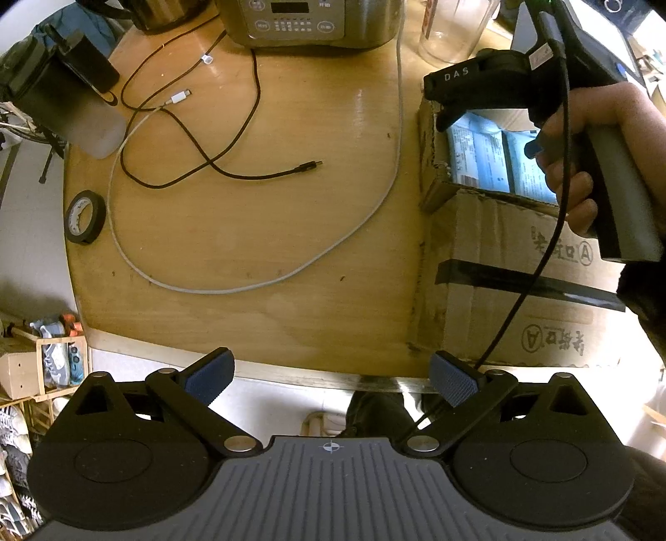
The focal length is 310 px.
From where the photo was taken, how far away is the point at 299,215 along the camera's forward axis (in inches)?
12.09

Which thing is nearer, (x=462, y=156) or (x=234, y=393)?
(x=462, y=156)

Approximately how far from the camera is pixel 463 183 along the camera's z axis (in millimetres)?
275

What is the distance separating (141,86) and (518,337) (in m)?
0.558

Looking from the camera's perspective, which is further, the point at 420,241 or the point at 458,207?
the point at 420,241

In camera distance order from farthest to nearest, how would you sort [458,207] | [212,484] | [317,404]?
1. [317,404]
2. [458,207]
3. [212,484]

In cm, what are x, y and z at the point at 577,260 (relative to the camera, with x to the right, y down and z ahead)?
(22.1, -1.7, 21.1)

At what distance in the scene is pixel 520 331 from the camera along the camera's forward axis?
0.207 m

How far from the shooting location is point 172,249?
0.308m

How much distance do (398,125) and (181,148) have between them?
0.258 meters

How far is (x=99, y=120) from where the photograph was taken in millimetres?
265

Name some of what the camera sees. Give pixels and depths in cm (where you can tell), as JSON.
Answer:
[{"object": "dark bottle", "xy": [62, 91]}, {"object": "black cable", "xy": [238, 176]}, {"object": "white cable", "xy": [333, 246]}, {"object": "box", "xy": [499, 271], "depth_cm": 21.2}, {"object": "steel cooker", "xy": [308, 21], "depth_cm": 24.0}, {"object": "black tape roll", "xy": [85, 217], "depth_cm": 31.5}]

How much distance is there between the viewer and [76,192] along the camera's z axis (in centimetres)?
31.9

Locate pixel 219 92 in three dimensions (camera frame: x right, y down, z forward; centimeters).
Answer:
(-14.1, -23.9, 32.5)

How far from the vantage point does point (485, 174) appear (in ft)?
0.916

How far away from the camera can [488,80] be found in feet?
0.478

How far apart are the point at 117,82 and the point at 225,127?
0.266m

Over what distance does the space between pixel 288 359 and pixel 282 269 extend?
0.292ft
